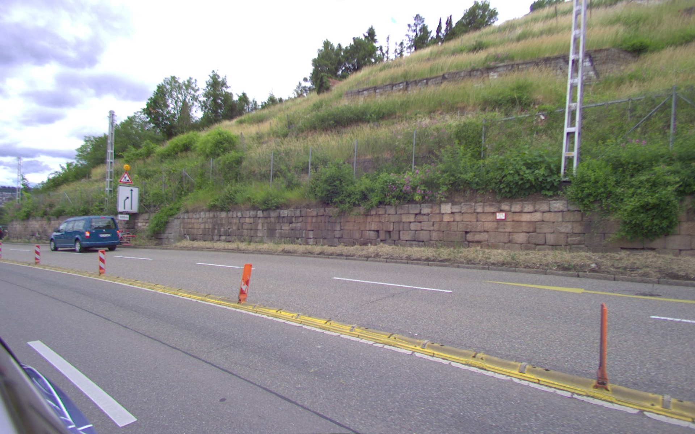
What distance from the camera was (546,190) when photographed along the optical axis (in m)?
9.77

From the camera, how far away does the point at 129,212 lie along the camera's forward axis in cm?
2252

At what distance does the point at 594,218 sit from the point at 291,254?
9994 mm

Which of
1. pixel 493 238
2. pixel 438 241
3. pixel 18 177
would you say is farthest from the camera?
pixel 18 177

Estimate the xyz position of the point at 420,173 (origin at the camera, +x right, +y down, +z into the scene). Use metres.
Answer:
(2.50, -1.31, 11.50)

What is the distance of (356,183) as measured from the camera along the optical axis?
14.0 meters

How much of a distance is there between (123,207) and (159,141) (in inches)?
1058

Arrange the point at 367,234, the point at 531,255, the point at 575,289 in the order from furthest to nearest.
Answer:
1. the point at 367,234
2. the point at 531,255
3. the point at 575,289

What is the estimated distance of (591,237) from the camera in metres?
8.80

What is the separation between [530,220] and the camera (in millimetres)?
9727

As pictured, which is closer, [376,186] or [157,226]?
[376,186]

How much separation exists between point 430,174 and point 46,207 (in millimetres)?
30424

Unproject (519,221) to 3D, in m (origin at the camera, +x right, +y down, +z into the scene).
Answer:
(4.85, 0.15, 9.87)

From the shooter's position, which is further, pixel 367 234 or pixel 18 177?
pixel 18 177

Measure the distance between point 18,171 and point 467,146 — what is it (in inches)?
2009

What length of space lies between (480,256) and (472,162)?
10.1 ft

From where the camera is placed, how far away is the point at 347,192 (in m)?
13.4

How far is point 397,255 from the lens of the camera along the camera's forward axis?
457 inches

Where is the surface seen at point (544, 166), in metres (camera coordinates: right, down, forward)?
(5.55, -1.33, 9.89)

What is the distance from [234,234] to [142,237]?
27.0 feet

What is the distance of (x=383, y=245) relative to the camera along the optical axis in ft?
41.2

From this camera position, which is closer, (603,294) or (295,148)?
(603,294)

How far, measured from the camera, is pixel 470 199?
1095 cm
